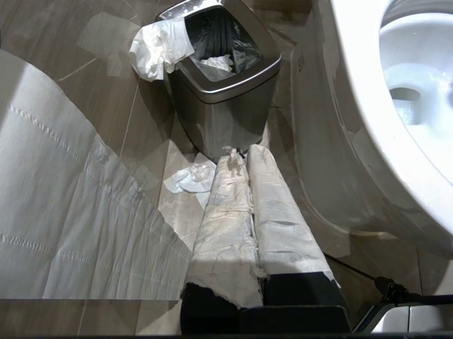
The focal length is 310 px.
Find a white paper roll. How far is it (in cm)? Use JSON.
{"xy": [8, 188], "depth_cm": 13.6}
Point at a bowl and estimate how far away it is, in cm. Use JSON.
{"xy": [428, 127], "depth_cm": 54.9}
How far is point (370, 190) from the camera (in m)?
0.41
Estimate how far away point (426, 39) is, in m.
0.52
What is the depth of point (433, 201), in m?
0.31
